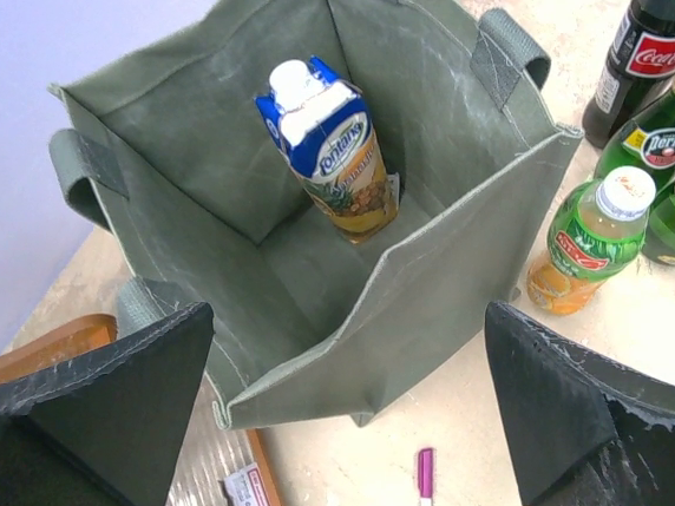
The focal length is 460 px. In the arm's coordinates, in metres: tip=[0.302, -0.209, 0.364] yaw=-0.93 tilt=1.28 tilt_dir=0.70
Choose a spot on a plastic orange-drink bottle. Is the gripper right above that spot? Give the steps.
Plastic orange-drink bottle: pixel (596, 231)
Where the gripper would land: (431, 406)
Error right in the image ≈ 0.131 m
Error up in the image ≈ 0.090 m
Image right, in the arm's axes = (cos(yaw), sin(yaw)) = (cos(-0.93), sin(-0.93)) = (0.598, -0.802)
Image up, in the arm's axes = (-sin(yaw), cos(yaw)) = (0.802, 0.598)
Move = error right × image right + error up × image up = 0.131 × (0.598, -0.802) + 0.090 × (0.802, 0.598) = (0.151, -0.051) m
New position = tip + move = (0.302, -0.209) + (0.151, -0.051) = (0.453, -0.260) m
Distance to move = √(0.151² + (-0.051)²) = 0.159 m
Lined up (within 0.02 m)? 0.159 ≥ 0.02, so no
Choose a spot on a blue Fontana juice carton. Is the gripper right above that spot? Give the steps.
Blue Fontana juice carton: pixel (315, 113)
Where the gripper would land: (431, 406)
Error right in the image ≈ -0.052 m
Error up in the image ≈ 0.177 m
Image right, in the arm's axes = (cos(yaw), sin(yaw)) = (cos(-0.93), sin(-0.93)) = (0.598, -0.802)
Image up, in the arm's axes = (-sin(yaw), cos(yaw)) = (0.802, 0.598)
Move = error right × image right + error up × image up = -0.052 × (0.598, -0.802) + 0.177 × (0.802, 0.598) = (0.111, 0.148) m
New position = tip + move = (0.302, -0.209) + (0.111, 0.148) = (0.413, -0.061) m
Distance to move = √(0.111² + 0.148²) = 0.185 m
Lined up (within 0.02 m)? 0.185 ≥ 0.02, so no
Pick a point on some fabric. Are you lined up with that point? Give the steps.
Fabric: pixel (459, 127)
Where the gripper would land: (431, 406)
Error right in the image ≈ 0.048 m
Error up in the image ≈ 0.163 m
Image right, in the arm's axes = (cos(yaw), sin(yaw)) = (cos(-0.93), sin(-0.93)) = (0.598, -0.802)
Image up, in the arm's axes = (-sin(yaw), cos(yaw)) = (0.802, 0.598)
Move = error right × image right + error up × image up = 0.048 × (0.598, -0.802) + 0.163 × (0.802, 0.598) = (0.159, 0.059) m
New position = tip + move = (0.302, -0.209) + (0.159, 0.059) = (0.461, -0.150) m
Distance to move = √(0.159² + 0.059²) = 0.170 m
Lined up (within 0.02 m)? 0.170 ≥ 0.02, so no
